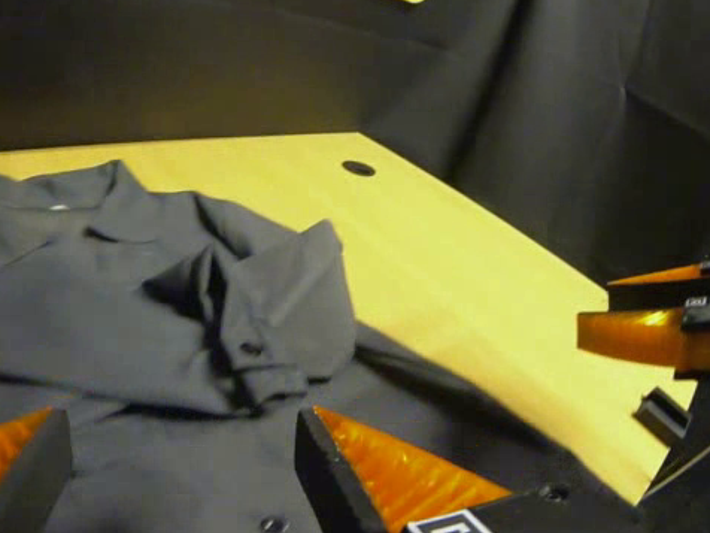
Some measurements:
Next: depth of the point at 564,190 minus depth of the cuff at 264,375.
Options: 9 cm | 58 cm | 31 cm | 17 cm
58 cm
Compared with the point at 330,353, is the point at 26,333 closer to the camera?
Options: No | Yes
Yes
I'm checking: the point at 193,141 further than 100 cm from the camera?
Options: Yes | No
No
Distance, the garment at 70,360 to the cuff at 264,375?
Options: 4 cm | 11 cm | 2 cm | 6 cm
11 cm
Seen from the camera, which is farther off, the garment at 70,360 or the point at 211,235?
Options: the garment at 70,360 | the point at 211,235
the point at 211,235
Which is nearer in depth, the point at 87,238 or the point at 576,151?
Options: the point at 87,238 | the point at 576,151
the point at 87,238
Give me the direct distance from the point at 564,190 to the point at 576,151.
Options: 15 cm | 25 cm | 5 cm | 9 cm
9 cm
